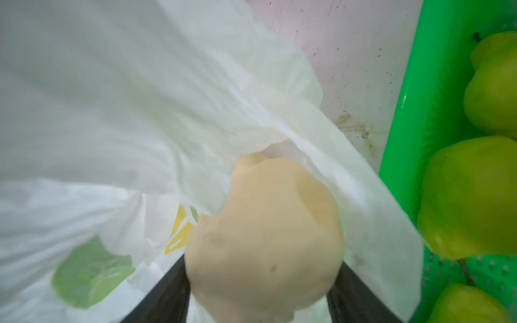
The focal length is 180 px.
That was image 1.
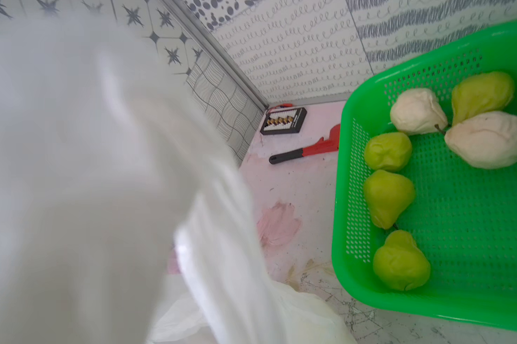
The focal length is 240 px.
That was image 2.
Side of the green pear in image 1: right.
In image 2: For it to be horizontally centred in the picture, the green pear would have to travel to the left.
